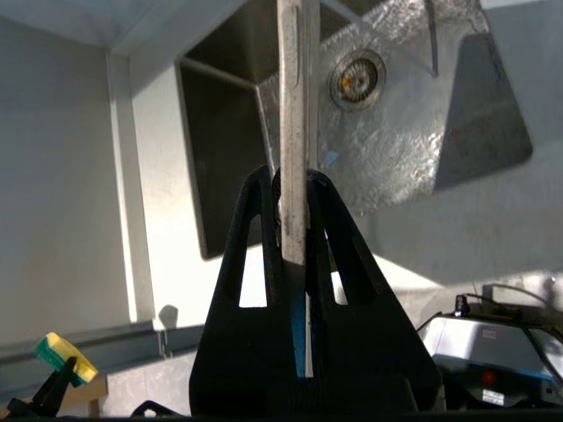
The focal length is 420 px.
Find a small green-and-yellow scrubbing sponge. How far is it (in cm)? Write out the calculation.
Position in the image: (55, 349)
Endpoints: (41, 340), (91, 380)
Span in the image = sqrt((91 - 41)**2 + (380 - 340)**2) = 64 px
Actual span ~ 9.0 cm
Depth = focal length * actual span / span in the image = 420 * 9.0 / 64 = 59.1 cm
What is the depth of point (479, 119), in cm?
63.3
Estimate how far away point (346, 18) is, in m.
0.77
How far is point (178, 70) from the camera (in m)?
0.81
